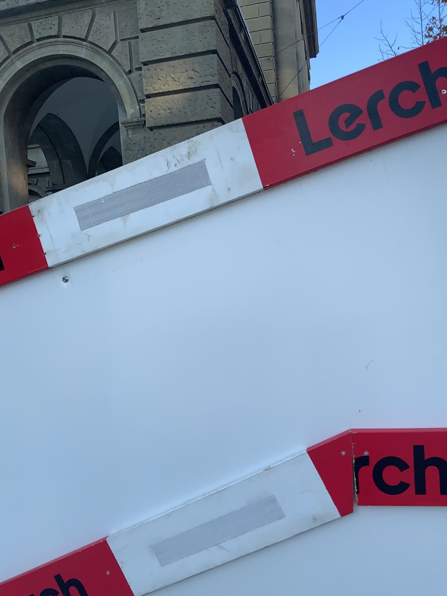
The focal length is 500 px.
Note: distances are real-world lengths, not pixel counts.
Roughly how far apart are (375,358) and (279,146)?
459 mm

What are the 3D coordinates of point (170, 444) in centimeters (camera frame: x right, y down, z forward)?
(-11, 33, 108)

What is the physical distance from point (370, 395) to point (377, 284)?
22cm

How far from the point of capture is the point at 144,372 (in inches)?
42.6

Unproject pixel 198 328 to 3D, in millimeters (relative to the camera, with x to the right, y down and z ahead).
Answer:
(-52, 78, 1051)

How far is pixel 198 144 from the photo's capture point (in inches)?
40.1

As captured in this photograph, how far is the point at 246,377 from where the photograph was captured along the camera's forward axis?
1.03m

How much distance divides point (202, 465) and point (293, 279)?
444mm

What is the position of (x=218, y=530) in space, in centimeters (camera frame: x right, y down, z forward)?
(-1, 50, 103)

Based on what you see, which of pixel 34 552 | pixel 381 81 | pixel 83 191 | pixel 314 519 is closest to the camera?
pixel 381 81

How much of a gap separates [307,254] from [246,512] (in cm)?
54

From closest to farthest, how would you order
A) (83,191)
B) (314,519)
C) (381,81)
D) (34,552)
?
(381,81) → (314,519) → (83,191) → (34,552)

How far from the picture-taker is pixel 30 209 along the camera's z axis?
3.63 feet

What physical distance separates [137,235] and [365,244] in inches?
18.6

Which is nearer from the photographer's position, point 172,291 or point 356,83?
point 356,83

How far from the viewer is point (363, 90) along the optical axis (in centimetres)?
94

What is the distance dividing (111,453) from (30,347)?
0.31 m

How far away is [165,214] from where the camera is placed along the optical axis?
1.03 m

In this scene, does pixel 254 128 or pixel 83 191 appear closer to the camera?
pixel 254 128

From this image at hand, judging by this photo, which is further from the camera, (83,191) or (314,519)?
(83,191)

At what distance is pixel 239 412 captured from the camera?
1040 mm

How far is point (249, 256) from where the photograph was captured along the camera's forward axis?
1021 millimetres

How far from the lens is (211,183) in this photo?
3.33ft
